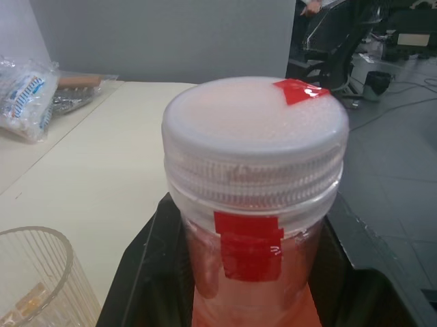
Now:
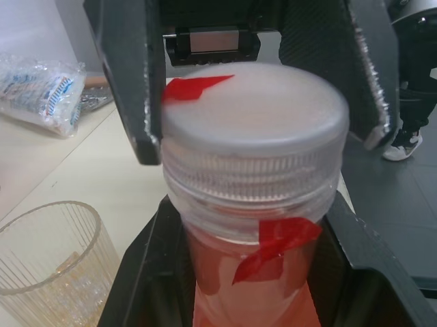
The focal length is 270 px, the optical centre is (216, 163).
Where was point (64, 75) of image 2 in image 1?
[35, 75]
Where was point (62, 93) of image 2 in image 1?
[31, 94]
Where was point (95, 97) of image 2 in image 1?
[68, 99]
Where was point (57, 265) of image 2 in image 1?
[16, 300]
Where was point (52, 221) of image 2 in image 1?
[13, 250]
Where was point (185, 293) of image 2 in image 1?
on the gripper
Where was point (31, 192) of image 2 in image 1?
out of view
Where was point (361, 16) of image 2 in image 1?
out of view
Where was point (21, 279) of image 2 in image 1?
out of view
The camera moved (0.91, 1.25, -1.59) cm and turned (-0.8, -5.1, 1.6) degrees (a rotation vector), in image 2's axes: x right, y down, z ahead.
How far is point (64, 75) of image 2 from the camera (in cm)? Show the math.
In image 1: (35, 75)
Lens distortion: small
With the camera's turn undone = (35, 75) rotated by (0.8, 5.1, -1.6) degrees = (65, 80)
Disparity in y = 80 - 75 = 5 px, too small to triangulate
Depth by eye: about 45.1 cm
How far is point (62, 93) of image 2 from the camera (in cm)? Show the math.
In image 1: (31, 94)
Lens distortion: small
With the camera's turn undone = (31, 94) rotated by (0.8, 5.1, -1.6) degrees = (62, 98)
Disparity in y = 98 - 93 = 5 px, too small to triangulate
Depth by eye: about 43.8 cm
